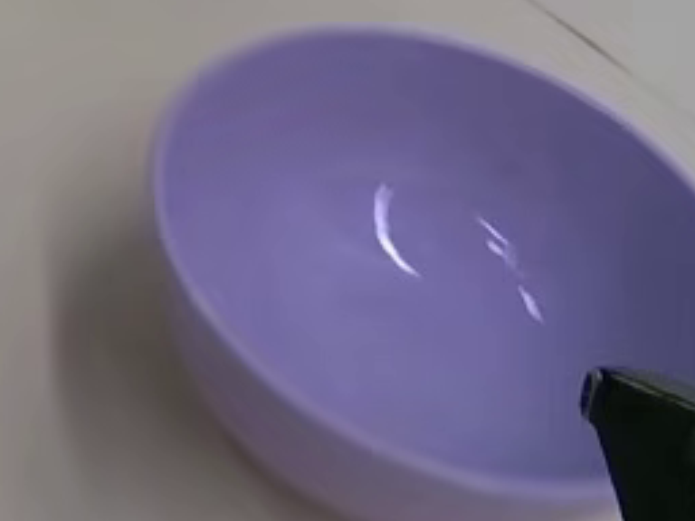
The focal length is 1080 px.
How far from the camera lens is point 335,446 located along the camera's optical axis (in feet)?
0.584

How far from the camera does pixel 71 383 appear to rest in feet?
0.745

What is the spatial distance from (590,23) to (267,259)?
196 millimetres

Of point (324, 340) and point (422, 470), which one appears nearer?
point (422, 470)

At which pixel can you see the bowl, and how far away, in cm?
(457, 280), 26.9 cm

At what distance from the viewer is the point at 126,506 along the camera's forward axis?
21.0 cm

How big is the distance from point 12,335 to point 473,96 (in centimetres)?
12.3

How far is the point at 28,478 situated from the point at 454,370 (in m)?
0.101

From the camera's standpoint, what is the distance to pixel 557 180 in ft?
0.876

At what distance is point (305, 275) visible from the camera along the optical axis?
0.844ft

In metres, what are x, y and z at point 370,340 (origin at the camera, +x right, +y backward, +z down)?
(0.005, -0.255, 0.019)

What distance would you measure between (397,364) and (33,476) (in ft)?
0.288

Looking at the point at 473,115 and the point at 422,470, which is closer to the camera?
the point at 422,470

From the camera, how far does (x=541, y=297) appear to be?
10.49 inches

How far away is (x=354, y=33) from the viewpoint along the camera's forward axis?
0.255m

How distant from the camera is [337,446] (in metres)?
0.177

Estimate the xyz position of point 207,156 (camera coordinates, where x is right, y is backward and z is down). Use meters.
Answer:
(-0.031, -0.234, -0.023)
